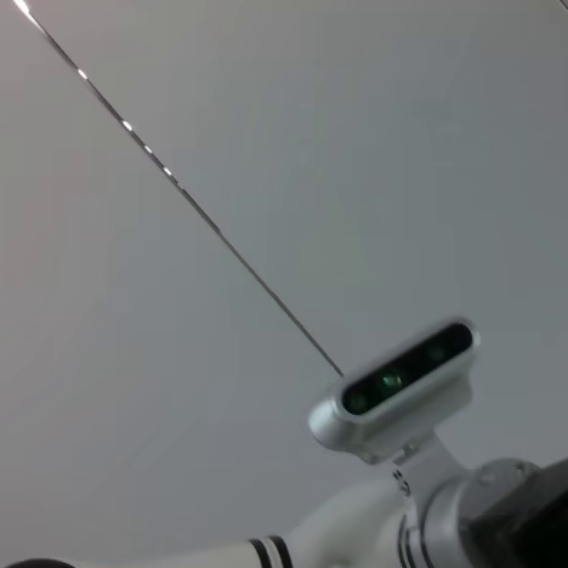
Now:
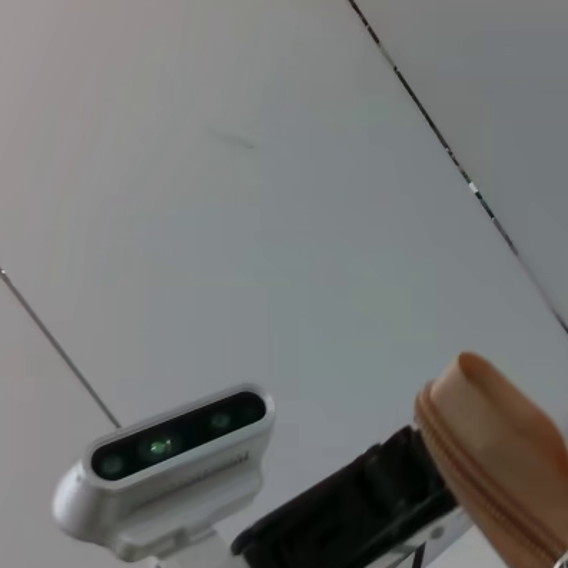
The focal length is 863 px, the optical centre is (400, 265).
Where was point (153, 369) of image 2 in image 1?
[365, 319]
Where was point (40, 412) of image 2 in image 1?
[273, 362]
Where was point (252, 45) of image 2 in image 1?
[429, 5]
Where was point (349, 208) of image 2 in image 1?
[533, 153]
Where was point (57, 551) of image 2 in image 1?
[299, 482]
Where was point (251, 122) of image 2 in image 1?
[433, 80]
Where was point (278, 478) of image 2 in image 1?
[485, 413]
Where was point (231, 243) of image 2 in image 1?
[424, 199]
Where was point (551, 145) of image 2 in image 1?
out of view
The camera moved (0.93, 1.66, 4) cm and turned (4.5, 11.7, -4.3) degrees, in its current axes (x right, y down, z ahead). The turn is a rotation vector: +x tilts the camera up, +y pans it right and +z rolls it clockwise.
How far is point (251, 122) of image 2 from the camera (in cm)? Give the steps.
Same point in image 1: (433, 80)
Lens distortion: small
Without the rotation = (433, 80) rotated by (-4.5, -11.7, 4.3) degrees = (268, 145)
Disparity in y = 145 - 122 = 23 px
Pixels from centre = 145 - 265 = -120 px
Depth = (focal length * move down - pixels from centre * move ahead) / disparity = (863 * 1.66 - (-120) * 4) / 23 = (1432.58 - (-480)) / 23 = 1912.58 / 23 = 83.2 cm
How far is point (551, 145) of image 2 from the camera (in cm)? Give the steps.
Same point in image 1: out of view, so can't triangulate
Estimated depth: about 72.6 cm
